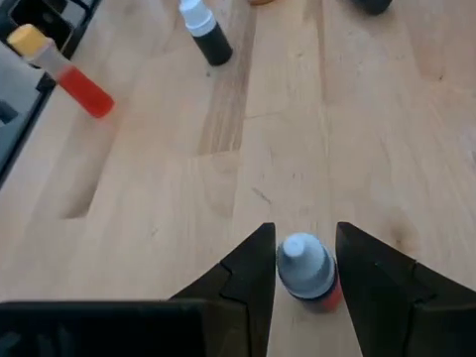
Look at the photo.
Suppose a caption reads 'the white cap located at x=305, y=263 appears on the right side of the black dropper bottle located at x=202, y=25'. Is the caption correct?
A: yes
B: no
A: yes

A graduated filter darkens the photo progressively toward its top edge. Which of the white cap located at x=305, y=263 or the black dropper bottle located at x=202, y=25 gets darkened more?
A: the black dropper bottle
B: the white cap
A: the black dropper bottle

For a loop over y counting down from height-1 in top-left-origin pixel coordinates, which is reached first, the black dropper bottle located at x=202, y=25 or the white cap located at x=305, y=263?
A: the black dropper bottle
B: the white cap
B: the white cap

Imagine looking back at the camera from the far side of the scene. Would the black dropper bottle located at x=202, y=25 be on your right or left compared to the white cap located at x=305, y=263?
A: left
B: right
B: right

